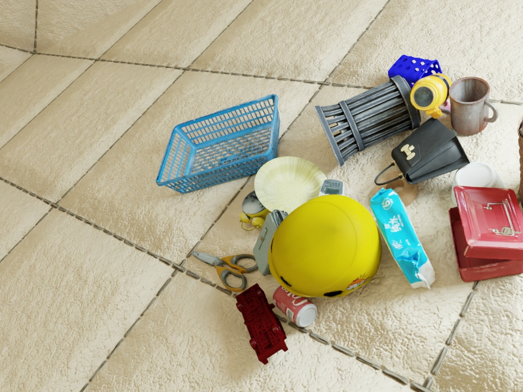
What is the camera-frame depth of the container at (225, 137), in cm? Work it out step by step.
Opposite edges: (160, 168), (278, 129)
Real size across the view ≈ 36.3 cm
Apparent size = √((278 − 160)² + (168 − 129)²) = 124 px
Focal length ≈ 500 px
Depth = focal length × real size / apparent size = 500 × 36.3 / 124 = 146.4 cm
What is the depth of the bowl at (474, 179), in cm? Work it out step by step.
Opposite edges: (452, 202), (503, 182)
Real size across the view ≈ 11.5 cm
Apparent size = √((503 − 452)² + (202 − 182)²) = 55 px
Depth = focal length × real size / apparent size = 500 × 11.5 / 55 = 104.5 cm
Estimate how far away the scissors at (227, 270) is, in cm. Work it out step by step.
Opposite edges: (191, 254), (254, 257)
Real size across the view ≈ 15.2 cm
Apparent size = √((254 − 191)² + (257 − 254)²) = 63 px
Depth = focal length × real size / apparent size = 500 × 15.2 / 63 = 120.6 cm
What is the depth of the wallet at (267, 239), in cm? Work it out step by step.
Opposite edges: (280, 210), (260, 274)
Real size across the view ≈ 15.1 cm
Apparent size = √((280 − 260)² + (274 − 210)²) = 67 px
Depth = focal length × real size / apparent size = 500 × 15.1 / 67 = 112.7 cm
